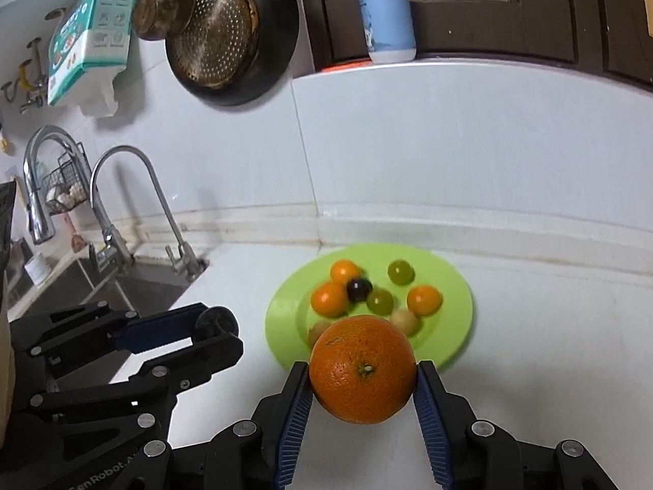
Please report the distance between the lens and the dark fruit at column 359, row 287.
Somewhere near 0.334 m.

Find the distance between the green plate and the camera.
About 0.286 m.

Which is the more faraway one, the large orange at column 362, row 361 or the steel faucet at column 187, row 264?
The steel faucet is the more distant one.

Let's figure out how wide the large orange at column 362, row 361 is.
Close to 0.038 m.

